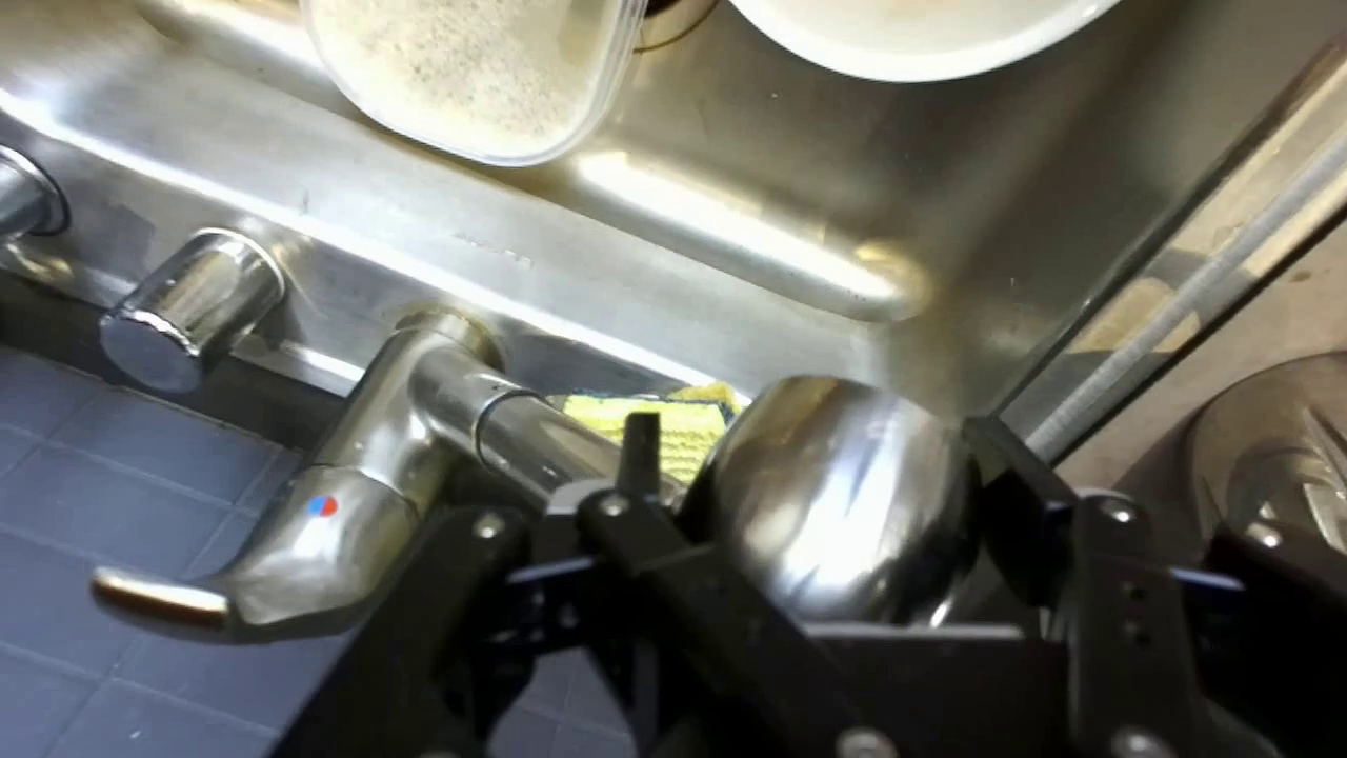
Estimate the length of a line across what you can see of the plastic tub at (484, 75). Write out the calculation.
Physical span ≈ 13.9 cm
Opposite edges: (336, 83), (620, 83)
Span in pixels = 620 - 336 = 284 px
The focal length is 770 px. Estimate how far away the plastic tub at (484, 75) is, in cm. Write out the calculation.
Depth = focal length · physical span / span in pixels = 770 · 13.9 / 284 = 37.7 cm
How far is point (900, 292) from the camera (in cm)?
42.5
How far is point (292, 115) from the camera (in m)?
0.386
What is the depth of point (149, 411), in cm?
42.3
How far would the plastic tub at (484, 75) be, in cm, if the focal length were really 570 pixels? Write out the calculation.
Depth = focal length · physical span / span in pixels = 570 · 13.9 / 284 = 27.9 cm
